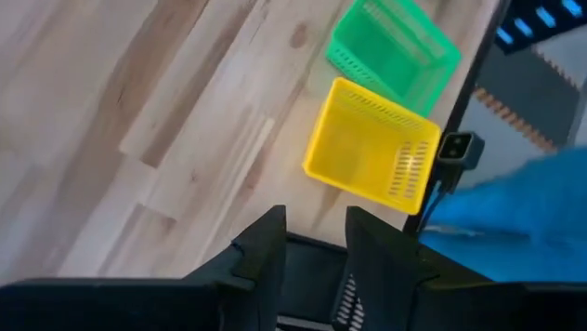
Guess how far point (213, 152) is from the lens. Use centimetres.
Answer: about 34.5 cm
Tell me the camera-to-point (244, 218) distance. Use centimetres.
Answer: about 35.5 cm
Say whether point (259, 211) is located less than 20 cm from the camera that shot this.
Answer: nope
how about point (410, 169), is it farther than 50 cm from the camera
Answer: nope
